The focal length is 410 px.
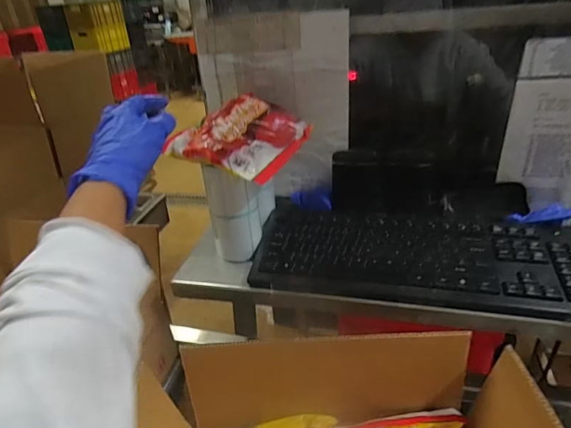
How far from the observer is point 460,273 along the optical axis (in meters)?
0.493

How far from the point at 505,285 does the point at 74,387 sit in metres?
0.452

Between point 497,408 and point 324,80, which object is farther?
point 324,80

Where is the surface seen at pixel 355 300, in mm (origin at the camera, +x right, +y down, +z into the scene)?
(84, 105, 503)

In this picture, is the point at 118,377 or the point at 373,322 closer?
the point at 118,377

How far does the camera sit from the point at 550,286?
0.471m

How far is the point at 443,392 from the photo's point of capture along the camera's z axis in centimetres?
44.8

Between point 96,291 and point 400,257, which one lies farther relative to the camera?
point 400,257

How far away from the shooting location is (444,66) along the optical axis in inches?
43.13

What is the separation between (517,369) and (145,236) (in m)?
0.472

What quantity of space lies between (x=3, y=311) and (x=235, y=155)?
0.298 meters

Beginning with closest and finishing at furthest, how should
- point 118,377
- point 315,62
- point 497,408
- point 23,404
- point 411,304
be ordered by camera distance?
point 23,404 < point 118,377 < point 497,408 < point 411,304 < point 315,62

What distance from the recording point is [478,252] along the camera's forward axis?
1.709 ft

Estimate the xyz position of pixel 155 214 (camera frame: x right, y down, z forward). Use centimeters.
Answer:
(-41.6, -0.1, 129.0)

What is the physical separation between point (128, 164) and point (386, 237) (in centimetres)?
35.4

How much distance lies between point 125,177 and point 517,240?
0.474m

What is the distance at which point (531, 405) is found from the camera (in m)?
0.355

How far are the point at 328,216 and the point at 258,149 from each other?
16.5cm

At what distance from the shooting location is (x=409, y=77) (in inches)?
43.38

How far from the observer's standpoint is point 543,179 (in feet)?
1.915

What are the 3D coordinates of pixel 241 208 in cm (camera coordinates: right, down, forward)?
(-5.9, -0.8, 54.3)

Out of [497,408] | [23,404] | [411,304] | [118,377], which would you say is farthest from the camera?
[411,304]

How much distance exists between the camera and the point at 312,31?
0.538 m
